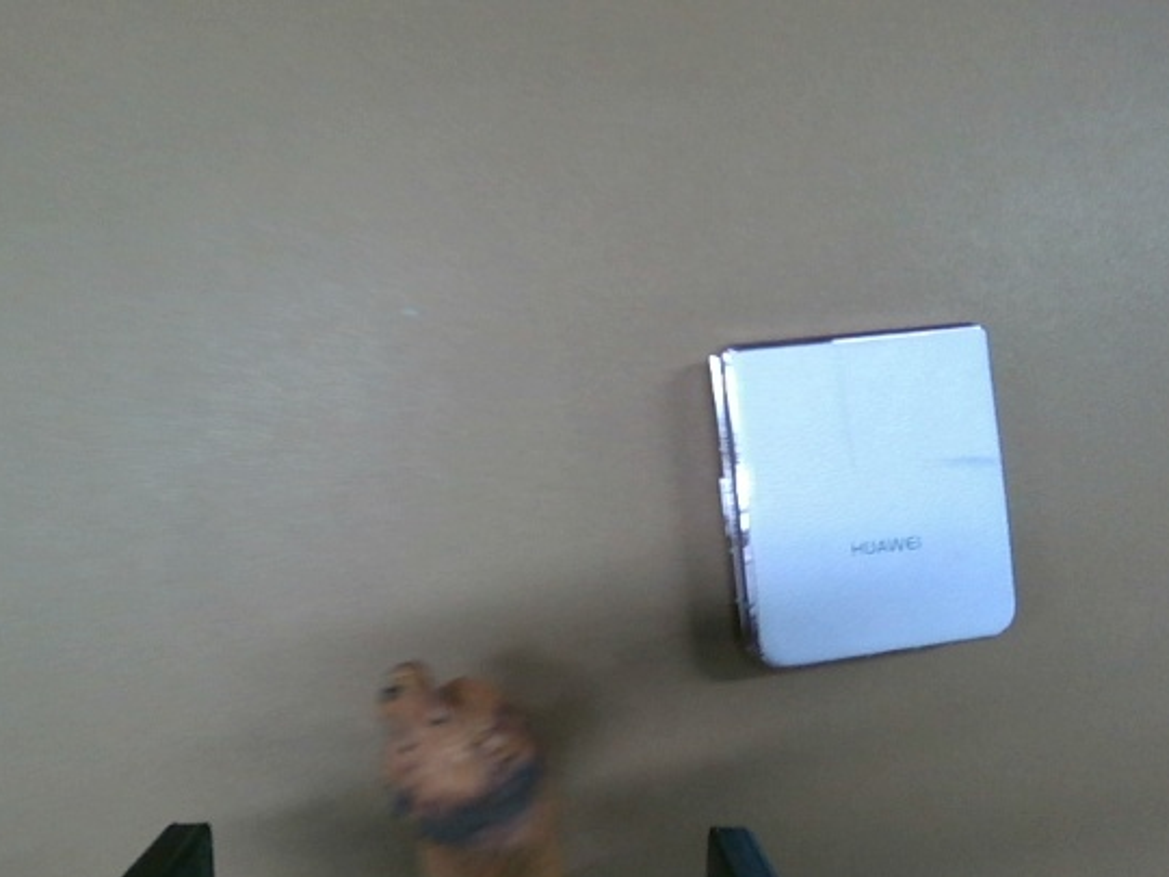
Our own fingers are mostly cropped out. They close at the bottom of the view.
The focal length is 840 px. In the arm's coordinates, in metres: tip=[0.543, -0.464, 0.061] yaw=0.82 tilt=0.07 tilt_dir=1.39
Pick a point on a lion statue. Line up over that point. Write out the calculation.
Lion statue: pixel (477, 869)
Where the gripper would land: (463, 814)
Error right in the image: about 0.003 m
Error up in the image: about -0.015 m
Image right, in the arm's axes = (cos(yaw), sin(yaw)) = (cos(0.82), sin(0.82)) = (0.682, 0.731)
Image up, in the arm's axes = (-sin(yaw), cos(yaw)) = (-0.731, 0.682)
Move = error right * image right + error up * image up = 0.003 * (0.682, 0.731) + (-0.015) * (-0.731, 0.682) = (0.013, -0.008) m
Goal = tip + move = (0.543, -0.464) + (0.013, -0.008) = (0.556, -0.472) m
Distance to move = sqrt(0.013^2 + (-0.008)^2) = 0.015 m
Already lined up (within 0.02 m)? 0.015 < 0.02, so yes
